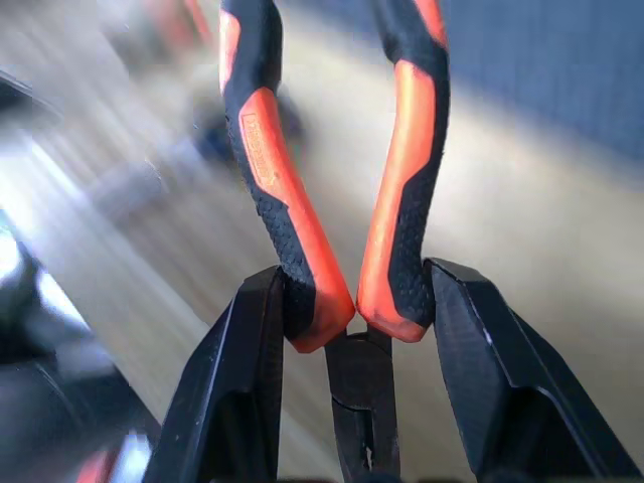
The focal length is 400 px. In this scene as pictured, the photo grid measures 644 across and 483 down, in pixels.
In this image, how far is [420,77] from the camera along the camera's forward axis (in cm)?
8.6

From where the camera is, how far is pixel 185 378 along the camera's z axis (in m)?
0.066

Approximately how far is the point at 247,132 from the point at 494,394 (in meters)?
0.072

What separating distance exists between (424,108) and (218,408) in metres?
0.072

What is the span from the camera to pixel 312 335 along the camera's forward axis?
8.9 centimetres

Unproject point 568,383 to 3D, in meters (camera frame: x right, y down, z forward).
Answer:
(0.041, 0.023, 0.063)

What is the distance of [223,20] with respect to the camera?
9.0 cm

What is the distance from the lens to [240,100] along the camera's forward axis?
8.9cm

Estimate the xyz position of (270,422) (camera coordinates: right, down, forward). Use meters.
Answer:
(-0.008, 0.032, 0.070)

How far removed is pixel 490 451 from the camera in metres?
0.069

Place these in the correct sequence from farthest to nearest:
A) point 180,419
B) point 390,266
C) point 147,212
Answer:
1. point 147,212
2. point 390,266
3. point 180,419

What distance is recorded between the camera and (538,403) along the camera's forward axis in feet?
0.204

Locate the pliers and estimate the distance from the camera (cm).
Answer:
(392,211), 8.7 cm

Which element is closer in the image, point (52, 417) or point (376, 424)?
point (376, 424)

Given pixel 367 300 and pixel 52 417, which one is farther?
pixel 52 417

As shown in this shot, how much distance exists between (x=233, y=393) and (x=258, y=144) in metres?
0.053

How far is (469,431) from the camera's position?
7.5 centimetres
